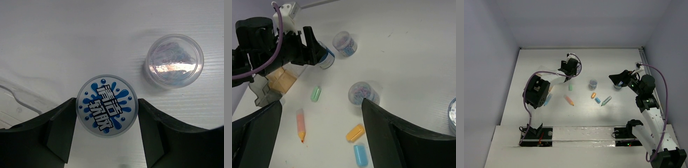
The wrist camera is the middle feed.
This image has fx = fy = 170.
Operator: How far forward of the tool tip is the tub at (x=363, y=93), along the tool axis in centimeters? Format: JSON
Robot: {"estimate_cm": 13.6}
Operator: What's the lateral misalignment of the tub at (x=363, y=93) relative to the jaws in centimeters? Format: JSON Count left as positive.
Robot: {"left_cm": -8.7}
Operator: How far to the side of the end effector does the orange stick at (x=301, y=124) lie in centimeters? Format: JSON Positive means left.
Robot: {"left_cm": 7.3}
Operator: What distance along the pointing axis separates the jaws from the orange stick at (x=301, y=124) in centimeters? Format: JSON
Robot: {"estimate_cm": 13.7}
